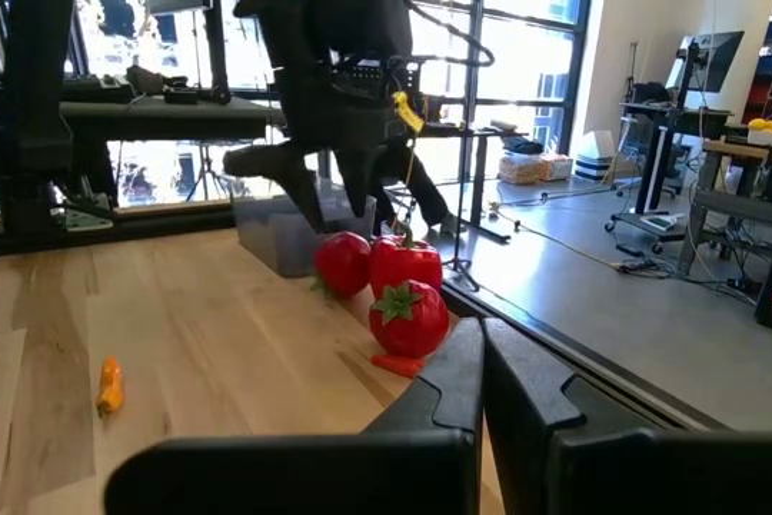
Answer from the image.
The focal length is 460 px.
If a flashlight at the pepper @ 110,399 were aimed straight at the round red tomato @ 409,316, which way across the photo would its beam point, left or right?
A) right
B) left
A
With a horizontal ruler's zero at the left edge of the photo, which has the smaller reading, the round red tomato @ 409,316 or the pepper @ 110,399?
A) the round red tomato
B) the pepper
B
